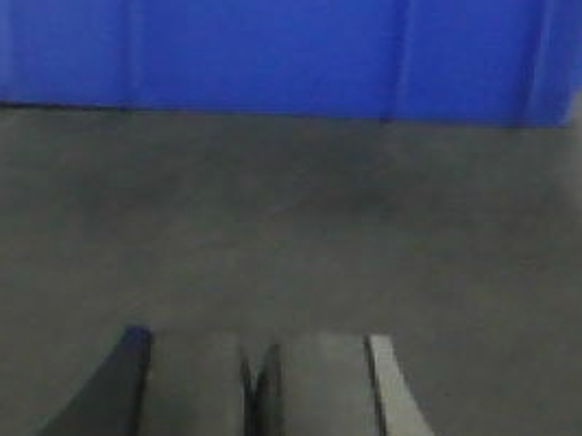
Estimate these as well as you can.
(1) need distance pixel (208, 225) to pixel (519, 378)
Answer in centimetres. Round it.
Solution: The distance is about 14 centimeters.
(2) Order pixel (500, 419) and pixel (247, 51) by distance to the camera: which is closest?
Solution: Pixel (500, 419), it seems.
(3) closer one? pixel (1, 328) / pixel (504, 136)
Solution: That would be pixel (1, 328).
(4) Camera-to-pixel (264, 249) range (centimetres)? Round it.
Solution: 43 centimeters or so.
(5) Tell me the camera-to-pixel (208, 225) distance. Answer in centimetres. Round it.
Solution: The depth is 44 centimeters.
